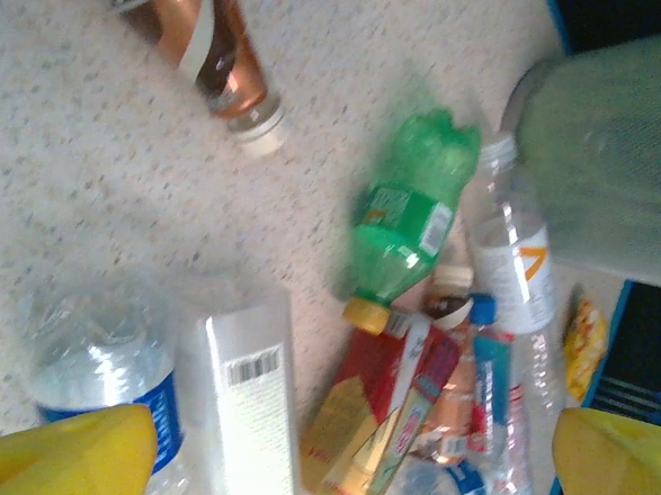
[request] Two claims: the amber bottle seen at (217, 56) is to the left of the green bottle seen at (409, 219), or the amber bottle seen at (217, 56) is to the right of the green bottle seen at (409, 219), from the camera's view. Which direction appears in the true claim: right or left?
[reply] left
[request] Would it be a mistake to describe the green bottle seen at (409, 219) as being to the left of the amber bottle seen at (217, 56) in this photo?
[reply] yes
[request] Plotting raw top-origin pixel (x, y) centers on a standard y-up chart, which point sits nearer the chart's bottom, the amber bottle seen at (217, 56) or the green bottle seen at (409, 219)?
[reply] the amber bottle
